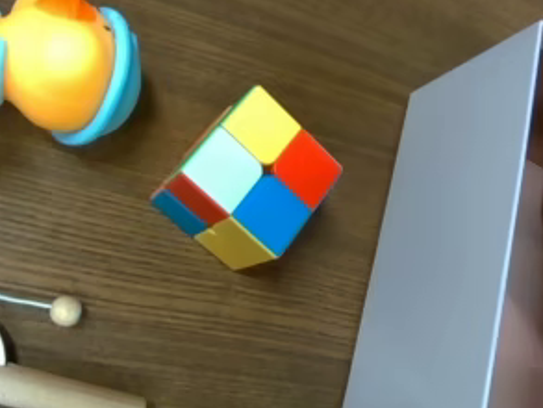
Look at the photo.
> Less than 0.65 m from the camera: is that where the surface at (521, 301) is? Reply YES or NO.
YES
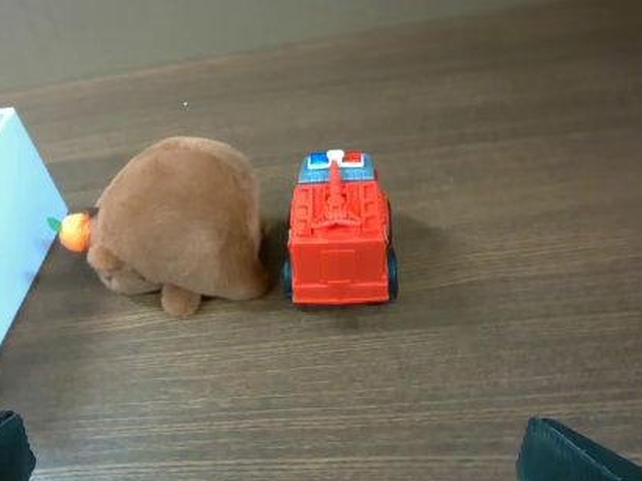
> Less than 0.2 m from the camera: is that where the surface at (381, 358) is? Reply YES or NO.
NO
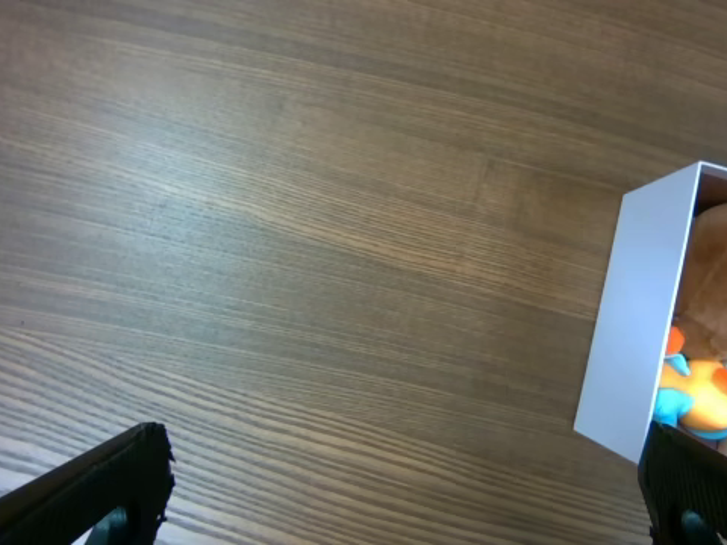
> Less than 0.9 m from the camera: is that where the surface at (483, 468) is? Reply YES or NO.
YES
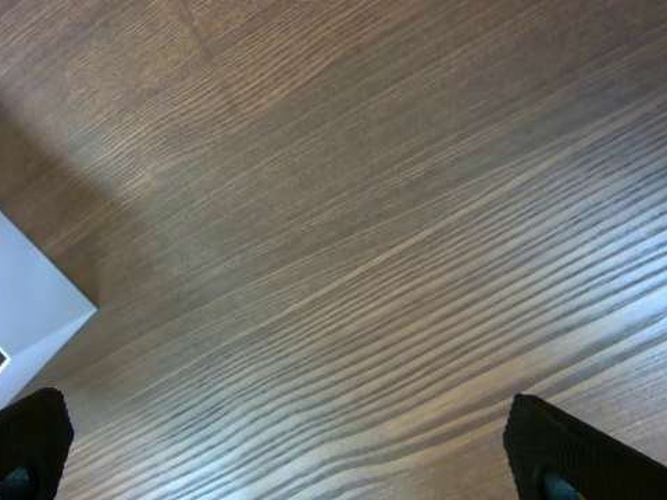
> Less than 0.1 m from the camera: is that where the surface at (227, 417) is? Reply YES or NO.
NO
